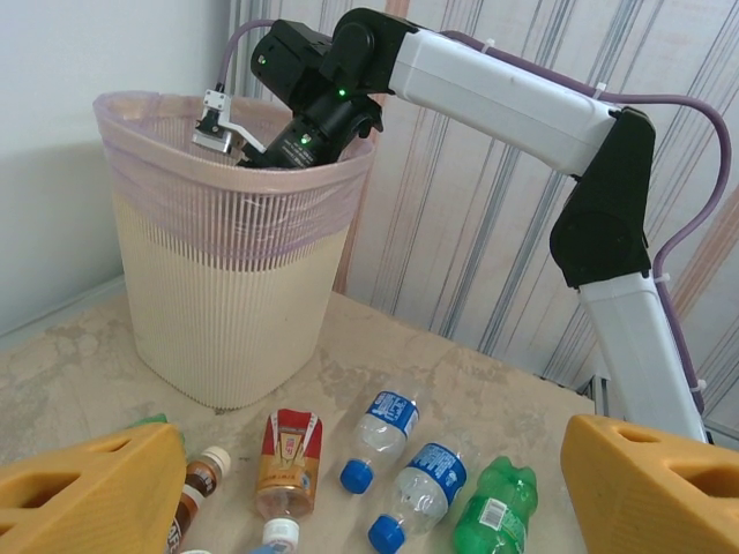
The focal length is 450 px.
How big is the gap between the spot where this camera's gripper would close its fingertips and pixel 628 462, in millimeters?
47

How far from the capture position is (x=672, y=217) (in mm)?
615

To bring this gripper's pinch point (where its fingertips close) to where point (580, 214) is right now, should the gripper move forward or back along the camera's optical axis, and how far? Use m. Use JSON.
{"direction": "forward", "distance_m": 0.245}

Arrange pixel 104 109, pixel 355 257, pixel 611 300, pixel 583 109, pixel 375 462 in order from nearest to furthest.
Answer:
pixel 583 109 → pixel 611 300 → pixel 104 109 → pixel 375 462 → pixel 355 257

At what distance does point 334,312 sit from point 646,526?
686 millimetres

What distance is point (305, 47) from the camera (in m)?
0.408

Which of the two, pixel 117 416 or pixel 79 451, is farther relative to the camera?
pixel 117 416

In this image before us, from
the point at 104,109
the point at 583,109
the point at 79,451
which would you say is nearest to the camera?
the point at 79,451

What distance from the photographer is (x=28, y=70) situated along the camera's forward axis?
0.539 metres

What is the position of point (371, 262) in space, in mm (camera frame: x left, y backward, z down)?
(-12, -832, -21)

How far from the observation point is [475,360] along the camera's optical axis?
710 mm

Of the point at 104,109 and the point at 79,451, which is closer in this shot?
the point at 79,451

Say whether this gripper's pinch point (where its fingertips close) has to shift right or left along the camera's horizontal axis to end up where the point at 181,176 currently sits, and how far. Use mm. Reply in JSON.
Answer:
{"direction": "left", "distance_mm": 154}

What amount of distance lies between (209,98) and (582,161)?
0.340m

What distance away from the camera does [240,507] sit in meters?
0.430

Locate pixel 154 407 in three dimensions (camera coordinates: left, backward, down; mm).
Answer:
(240, -509, 153)

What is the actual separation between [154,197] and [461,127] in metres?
0.464

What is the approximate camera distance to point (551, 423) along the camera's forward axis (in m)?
0.623

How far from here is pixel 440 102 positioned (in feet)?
1.238

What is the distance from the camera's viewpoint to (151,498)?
3.23 inches

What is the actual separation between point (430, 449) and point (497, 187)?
0.411 m

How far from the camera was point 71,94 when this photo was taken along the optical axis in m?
0.593

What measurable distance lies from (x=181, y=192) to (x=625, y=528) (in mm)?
385

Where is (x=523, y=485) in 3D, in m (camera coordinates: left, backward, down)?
(-0.161, -0.452, 0.214)

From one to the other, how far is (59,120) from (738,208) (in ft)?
2.965

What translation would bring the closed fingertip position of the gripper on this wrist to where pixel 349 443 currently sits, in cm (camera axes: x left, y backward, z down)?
(1.9, -43.0, 16.3)
